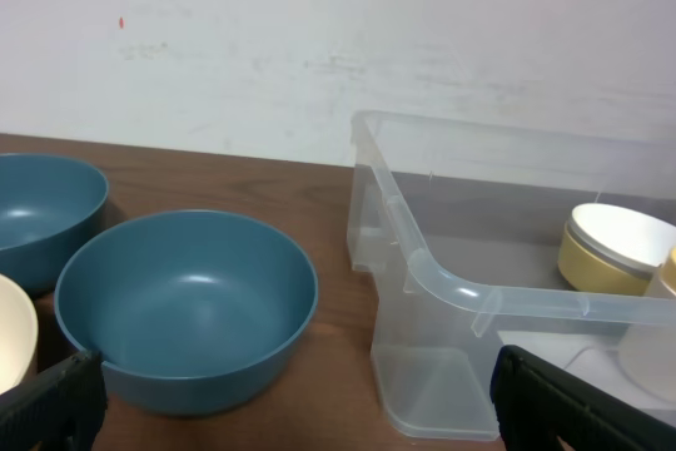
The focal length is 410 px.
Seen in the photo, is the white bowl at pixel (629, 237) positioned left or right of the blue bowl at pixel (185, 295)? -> right
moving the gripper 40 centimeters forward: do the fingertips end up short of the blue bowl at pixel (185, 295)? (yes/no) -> no
